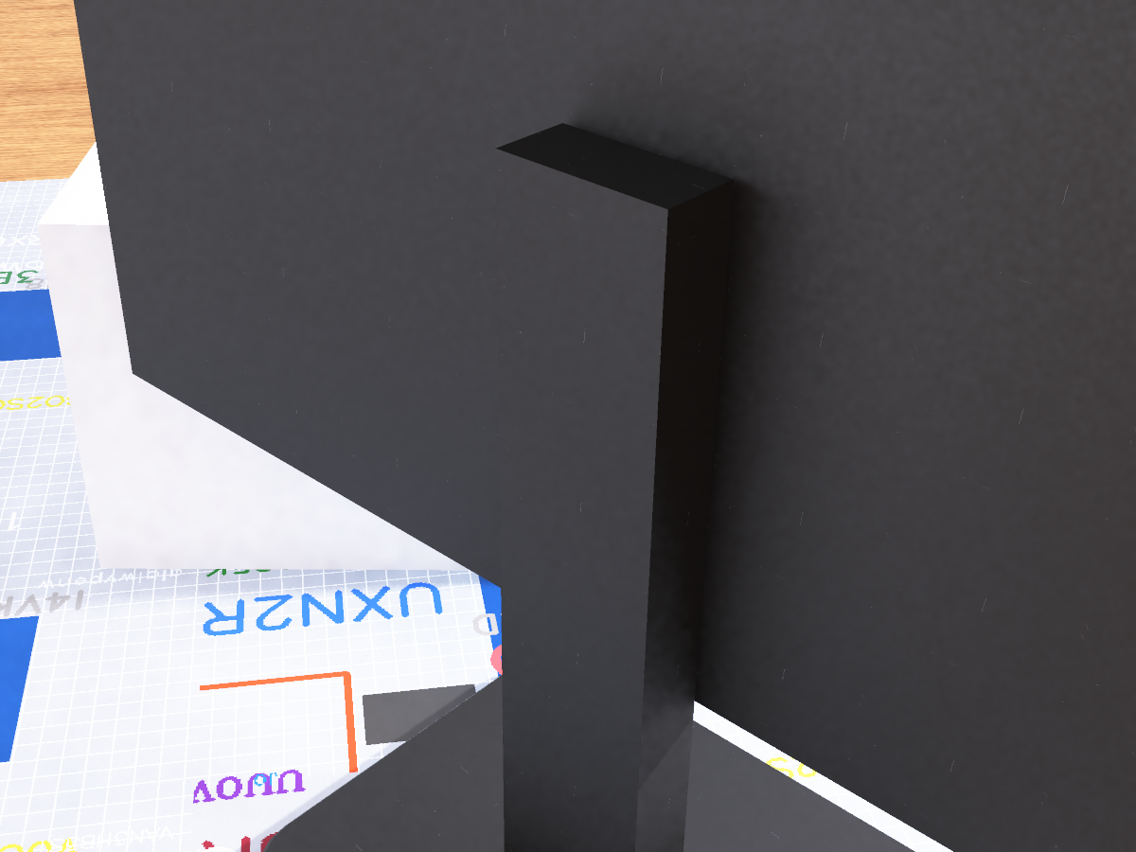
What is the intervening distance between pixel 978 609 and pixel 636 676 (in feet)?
0.331

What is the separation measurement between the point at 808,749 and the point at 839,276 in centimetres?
14.4

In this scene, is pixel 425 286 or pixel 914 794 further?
pixel 425 286

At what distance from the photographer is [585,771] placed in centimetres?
45.4

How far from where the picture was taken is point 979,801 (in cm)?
38.6

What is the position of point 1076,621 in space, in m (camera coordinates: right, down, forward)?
(0.116, 0.045, 0.344)

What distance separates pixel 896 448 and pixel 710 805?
0.778 ft

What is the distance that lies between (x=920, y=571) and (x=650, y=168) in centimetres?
11.8

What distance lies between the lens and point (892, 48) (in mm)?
320

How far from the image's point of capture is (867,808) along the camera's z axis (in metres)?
0.567

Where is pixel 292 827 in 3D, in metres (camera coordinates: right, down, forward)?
(-0.099, 0.144, 0.542)

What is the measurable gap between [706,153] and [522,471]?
0.106 metres

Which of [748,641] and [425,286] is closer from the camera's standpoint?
[748,641]

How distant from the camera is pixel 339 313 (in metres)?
0.496

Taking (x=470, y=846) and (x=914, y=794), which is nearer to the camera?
(x=914, y=794)

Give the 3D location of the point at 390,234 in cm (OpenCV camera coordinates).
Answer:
(-5.4, -5.9, 46.1)

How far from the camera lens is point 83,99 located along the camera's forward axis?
394.8cm

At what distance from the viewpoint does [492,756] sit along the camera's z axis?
574 millimetres

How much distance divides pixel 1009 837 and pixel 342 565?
37.5cm

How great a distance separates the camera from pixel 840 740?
413 mm

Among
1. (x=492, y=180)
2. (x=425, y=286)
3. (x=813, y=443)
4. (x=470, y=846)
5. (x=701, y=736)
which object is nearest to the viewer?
(x=813, y=443)

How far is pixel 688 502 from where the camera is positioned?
401 millimetres

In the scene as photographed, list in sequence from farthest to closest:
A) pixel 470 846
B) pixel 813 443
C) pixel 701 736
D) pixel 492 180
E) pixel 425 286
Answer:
1. pixel 701 736
2. pixel 470 846
3. pixel 425 286
4. pixel 492 180
5. pixel 813 443
